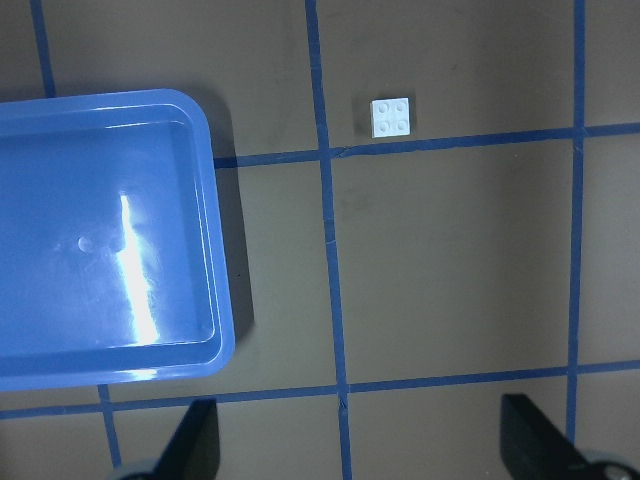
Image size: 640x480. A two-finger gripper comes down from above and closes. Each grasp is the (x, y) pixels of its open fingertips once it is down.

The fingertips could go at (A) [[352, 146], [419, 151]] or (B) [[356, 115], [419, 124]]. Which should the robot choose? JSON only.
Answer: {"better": "B", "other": "slips"}

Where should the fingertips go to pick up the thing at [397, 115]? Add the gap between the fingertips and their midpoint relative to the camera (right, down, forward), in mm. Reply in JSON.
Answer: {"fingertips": [[359, 120], [417, 117]], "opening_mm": 53, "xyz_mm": [60, -111, 424]}

